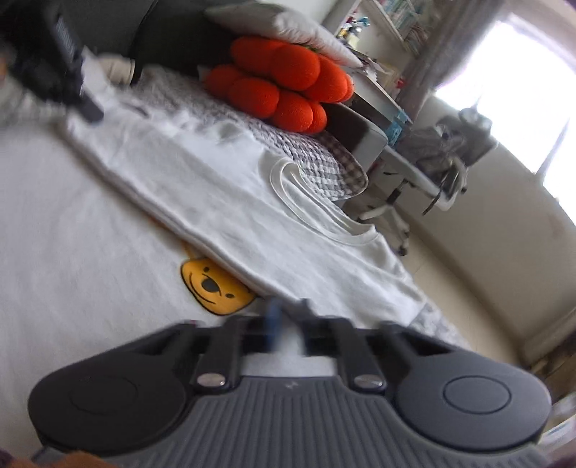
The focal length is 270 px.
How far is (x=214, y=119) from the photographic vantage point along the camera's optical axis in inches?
17.51

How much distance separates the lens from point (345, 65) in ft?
2.34

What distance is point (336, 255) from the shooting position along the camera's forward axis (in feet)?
0.74

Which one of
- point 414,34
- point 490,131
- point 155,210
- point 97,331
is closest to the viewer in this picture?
point 97,331

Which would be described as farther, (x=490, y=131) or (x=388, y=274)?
(x=490, y=131)

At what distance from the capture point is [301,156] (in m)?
0.59

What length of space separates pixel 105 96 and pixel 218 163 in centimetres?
26.4

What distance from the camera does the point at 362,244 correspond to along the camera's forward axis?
279 millimetres

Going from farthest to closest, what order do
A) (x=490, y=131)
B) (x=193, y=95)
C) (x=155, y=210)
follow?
(x=490, y=131), (x=193, y=95), (x=155, y=210)

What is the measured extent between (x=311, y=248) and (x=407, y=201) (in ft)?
6.74

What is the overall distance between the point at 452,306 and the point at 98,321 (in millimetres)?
1721

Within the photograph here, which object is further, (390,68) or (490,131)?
(390,68)

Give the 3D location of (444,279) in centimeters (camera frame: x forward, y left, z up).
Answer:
(162.0, -107.3, -27.7)

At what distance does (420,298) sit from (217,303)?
20.5 cm

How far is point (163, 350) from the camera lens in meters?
0.07

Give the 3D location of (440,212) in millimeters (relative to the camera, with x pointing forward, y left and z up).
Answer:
(1880, -1198, 214)

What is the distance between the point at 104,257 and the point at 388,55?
2300 mm

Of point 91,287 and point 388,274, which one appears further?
point 388,274

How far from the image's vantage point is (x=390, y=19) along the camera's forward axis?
122.8 centimetres

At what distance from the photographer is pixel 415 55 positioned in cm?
161.6

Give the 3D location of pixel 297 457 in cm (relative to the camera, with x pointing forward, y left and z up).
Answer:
(3.5, -0.1, -3.7)

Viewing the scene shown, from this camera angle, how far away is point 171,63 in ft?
2.00

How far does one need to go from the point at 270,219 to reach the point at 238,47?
626 millimetres
